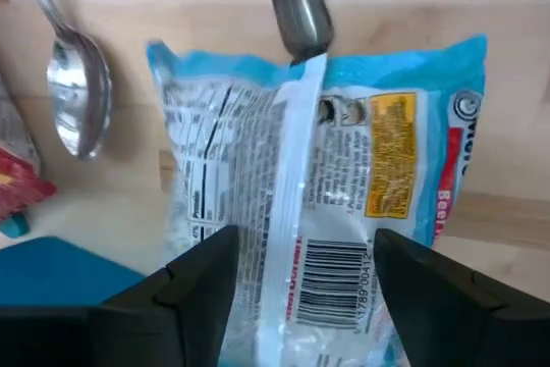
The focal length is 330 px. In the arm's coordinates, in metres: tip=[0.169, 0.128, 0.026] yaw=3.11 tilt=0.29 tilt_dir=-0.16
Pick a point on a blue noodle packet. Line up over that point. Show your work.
Blue noodle packet: at (328, 194)
Where the gripper would land: (309, 241)
Gap right in the picture ≈ 0.005 m
Gap up in the picture ≈ 0.015 m
Picture right, in the arm's axes = (cos(yaw), sin(yaw)) = (cos(3.11), sin(3.11)) = (-1.000, 0.032)
Picture up, in the arm's axes = (-sin(yaw), cos(yaw)) = (-0.032, -1.000)
Move = gap right × picture right + gap up × picture up = 0.005 × (-1.000, 0.032) + 0.015 × (-0.032, -1.000) = (-0.005, -0.015) m
Target = tip + move = (0.169, 0.128) + (-0.005, -0.015) = (0.164, 0.113) m
Length of the move = √((-0.005)² + (-0.015)²) = 0.016 m
Already lined up (within 0.02 m)? 0.016 < 0.02, so yes
